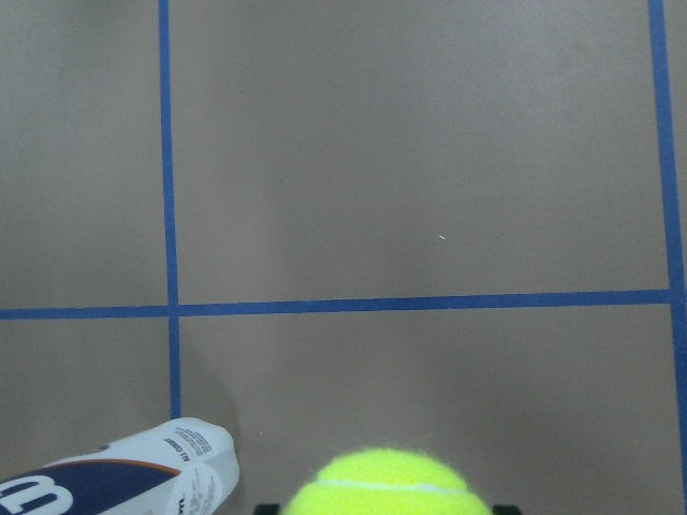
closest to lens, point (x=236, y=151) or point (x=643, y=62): Point (x=643, y=62)
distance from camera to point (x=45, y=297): 18.5 in
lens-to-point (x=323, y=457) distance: 15.8 in
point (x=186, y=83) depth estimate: 17.6 in
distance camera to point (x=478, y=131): 15.2 in
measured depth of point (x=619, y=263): 14.1 in
